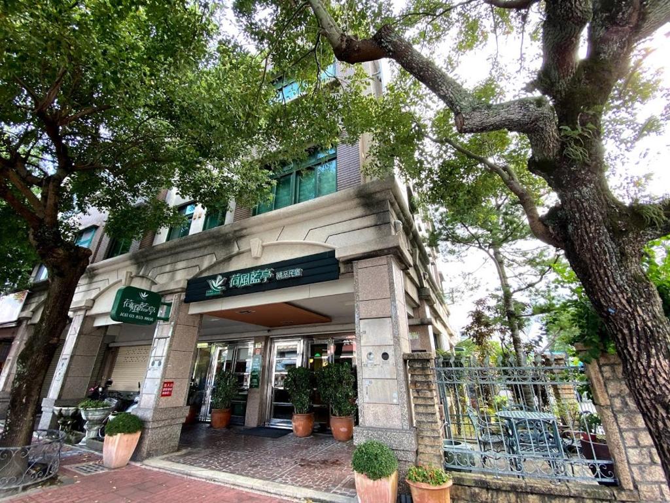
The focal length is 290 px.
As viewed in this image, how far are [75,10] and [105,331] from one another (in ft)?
34.0

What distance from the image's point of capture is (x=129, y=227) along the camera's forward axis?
960cm

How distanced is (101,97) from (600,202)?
9.68 meters

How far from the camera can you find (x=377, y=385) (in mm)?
5289

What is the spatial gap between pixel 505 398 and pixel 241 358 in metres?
9.46

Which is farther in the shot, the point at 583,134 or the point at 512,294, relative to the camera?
the point at 512,294

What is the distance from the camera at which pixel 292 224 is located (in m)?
7.71

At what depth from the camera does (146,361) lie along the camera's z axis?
44.2 feet

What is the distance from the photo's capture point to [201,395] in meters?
12.7

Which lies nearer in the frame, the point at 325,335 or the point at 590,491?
the point at 590,491

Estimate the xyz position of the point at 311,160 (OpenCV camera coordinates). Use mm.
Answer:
(-725, -2830, 9164)

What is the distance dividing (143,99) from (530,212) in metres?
7.50

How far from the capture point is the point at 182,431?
10156 millimetres

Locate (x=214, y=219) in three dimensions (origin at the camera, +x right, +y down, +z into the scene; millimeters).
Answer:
(-4184, -1129, 10227)

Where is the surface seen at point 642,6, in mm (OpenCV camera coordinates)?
(3549, -2825, 3383)

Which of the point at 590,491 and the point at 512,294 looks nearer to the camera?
the point at 590,491

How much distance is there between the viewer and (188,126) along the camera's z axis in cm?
696

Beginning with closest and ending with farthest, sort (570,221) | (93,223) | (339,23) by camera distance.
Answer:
(570,221) < (339,23) < (93,223)

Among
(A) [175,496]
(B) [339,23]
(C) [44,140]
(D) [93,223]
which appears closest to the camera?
(A) [175,496]

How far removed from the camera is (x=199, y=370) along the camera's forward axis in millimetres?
12969

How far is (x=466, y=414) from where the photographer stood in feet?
18.3

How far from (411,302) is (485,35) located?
688 centimetres

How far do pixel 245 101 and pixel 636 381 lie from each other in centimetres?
775
